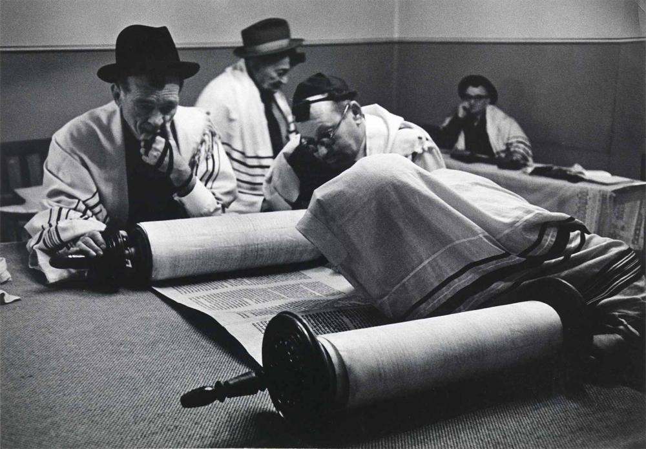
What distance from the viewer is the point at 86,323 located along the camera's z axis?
1007 mm

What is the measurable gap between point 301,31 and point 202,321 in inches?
20.8

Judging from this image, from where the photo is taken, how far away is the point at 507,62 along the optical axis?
1044 millimetres

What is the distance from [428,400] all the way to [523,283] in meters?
0.21

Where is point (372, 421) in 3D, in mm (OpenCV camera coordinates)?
(54, 214, 713)

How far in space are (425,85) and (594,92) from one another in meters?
0.29

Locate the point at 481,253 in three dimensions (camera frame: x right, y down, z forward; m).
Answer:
(0.20, 0.04, 0.84)

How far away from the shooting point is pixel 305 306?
103cm

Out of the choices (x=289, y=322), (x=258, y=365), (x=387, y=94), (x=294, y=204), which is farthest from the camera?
(x=294, y=204)

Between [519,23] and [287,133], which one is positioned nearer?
[519,23]

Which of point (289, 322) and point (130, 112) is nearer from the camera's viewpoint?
point (289, 322)

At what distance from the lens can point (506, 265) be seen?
0.84 meters

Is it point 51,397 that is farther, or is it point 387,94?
point 387,94

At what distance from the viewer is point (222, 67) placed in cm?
131

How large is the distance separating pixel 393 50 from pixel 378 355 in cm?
55

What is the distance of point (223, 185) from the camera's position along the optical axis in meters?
1.42

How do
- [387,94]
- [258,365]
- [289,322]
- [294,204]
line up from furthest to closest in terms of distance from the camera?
1. [294,204]
2. [387,94]
3. [258,365]
4. [289,322]

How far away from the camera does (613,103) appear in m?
0.89

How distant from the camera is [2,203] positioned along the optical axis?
4.03 feet

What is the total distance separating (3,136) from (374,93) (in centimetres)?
65

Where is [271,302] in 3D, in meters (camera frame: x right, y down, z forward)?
(-0.08, 0.13, 1.07)

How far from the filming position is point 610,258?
85 centimetres

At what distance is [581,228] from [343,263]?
1.03 feet
